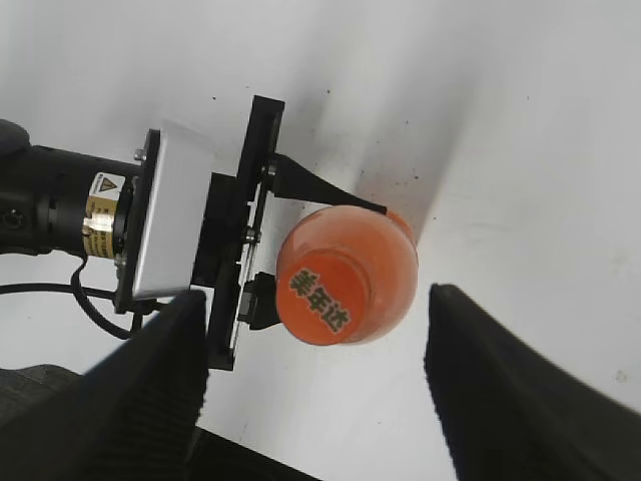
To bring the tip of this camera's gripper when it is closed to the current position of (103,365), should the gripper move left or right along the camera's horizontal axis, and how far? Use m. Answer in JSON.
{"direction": "left", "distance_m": 0.036}

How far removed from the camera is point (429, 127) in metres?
0.380

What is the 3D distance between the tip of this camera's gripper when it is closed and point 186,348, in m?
0.033

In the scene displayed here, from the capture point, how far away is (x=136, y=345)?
90 mm

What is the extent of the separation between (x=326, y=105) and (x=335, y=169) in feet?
0.171

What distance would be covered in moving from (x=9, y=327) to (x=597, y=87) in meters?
0.525

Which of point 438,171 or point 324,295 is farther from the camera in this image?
point 438,171

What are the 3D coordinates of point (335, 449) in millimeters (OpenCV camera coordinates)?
(10, 182, 395)

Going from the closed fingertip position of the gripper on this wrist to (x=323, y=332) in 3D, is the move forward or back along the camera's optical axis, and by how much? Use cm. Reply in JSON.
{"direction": "forward", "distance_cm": 3.0}

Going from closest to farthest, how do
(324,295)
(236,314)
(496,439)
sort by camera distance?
(496,439) → (324,295) → (236,314)

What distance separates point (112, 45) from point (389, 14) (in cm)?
23.8

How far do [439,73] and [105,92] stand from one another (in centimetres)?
28.3

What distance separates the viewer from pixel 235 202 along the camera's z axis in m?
0.264

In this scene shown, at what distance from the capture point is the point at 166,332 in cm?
9.4

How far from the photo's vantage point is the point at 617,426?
0.066 metres

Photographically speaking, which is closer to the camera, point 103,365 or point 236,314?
point 103,365

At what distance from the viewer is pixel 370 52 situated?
388mm

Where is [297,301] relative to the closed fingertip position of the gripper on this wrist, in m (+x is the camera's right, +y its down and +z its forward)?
(-0.007, -0.001, 0.032)

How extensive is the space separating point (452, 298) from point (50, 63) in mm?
456

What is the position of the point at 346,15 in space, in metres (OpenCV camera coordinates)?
(0.018, -0.163, 0.391)

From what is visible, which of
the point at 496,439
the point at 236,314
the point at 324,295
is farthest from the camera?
the point at 236,314

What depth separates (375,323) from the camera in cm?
16.8

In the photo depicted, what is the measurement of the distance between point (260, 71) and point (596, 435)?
0.383 meters

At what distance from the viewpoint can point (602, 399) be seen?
0.242 ft

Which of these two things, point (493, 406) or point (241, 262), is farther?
point (241, 262)

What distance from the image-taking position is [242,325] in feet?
1.333

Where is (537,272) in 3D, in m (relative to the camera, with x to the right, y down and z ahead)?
(0.159, 0.037, 0.366)
